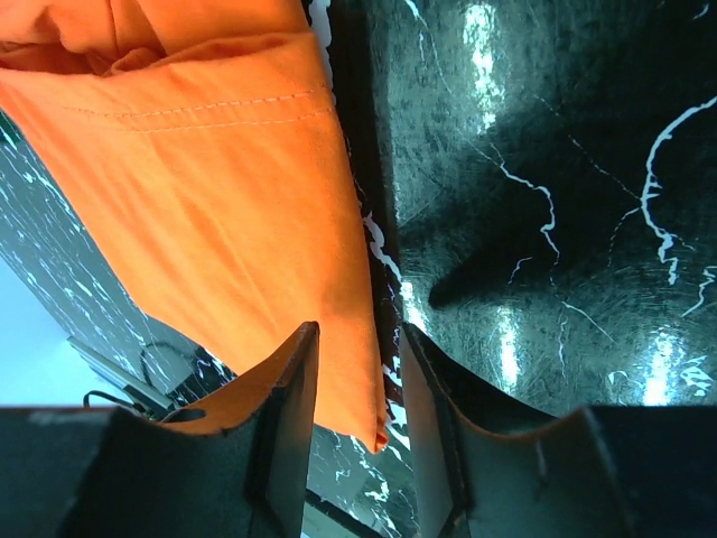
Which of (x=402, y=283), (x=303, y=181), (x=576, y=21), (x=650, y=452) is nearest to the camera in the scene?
(x=650, y=452)

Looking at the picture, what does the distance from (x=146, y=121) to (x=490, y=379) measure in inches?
5.51

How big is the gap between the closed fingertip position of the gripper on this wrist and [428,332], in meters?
0.027

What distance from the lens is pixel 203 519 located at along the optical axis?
0.173 ft

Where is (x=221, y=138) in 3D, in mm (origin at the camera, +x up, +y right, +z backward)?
(38, -40, -124)

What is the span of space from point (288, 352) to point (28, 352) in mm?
842

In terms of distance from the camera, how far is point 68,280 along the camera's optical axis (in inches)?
18.44

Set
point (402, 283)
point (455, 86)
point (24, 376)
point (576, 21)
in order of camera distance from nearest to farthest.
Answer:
point (576, 21) → point (455, 86) → point (402, 283) → point (24, 376)

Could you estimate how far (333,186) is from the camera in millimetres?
122

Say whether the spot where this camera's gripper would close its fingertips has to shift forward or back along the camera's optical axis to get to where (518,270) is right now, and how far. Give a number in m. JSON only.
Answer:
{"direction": "back", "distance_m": 0.030}

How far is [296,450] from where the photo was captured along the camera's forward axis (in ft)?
0.325

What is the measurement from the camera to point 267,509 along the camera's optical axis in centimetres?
7.2

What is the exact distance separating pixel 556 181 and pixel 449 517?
0.073 metres

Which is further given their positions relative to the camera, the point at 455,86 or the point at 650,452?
the point at 455,86

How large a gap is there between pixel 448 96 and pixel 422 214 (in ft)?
0.115

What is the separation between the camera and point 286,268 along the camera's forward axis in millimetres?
152

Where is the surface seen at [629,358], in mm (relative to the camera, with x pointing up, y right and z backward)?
(-22, 70, -115)

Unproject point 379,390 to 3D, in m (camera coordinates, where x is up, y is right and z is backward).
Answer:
(-0.050, 0.007, -0.188)

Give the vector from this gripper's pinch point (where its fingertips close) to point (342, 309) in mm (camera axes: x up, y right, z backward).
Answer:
(7, -6, -5)

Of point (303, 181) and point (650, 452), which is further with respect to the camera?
point (303, 181)

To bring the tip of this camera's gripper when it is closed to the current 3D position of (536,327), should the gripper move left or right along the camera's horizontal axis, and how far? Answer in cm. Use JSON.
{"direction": "right", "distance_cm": 5.2}

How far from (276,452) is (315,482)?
0.338m

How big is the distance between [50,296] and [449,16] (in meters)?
0.684

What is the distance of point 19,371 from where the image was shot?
73.6cm

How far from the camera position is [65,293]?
522 mm

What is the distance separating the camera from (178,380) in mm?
447

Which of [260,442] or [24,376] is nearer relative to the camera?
[260,442]
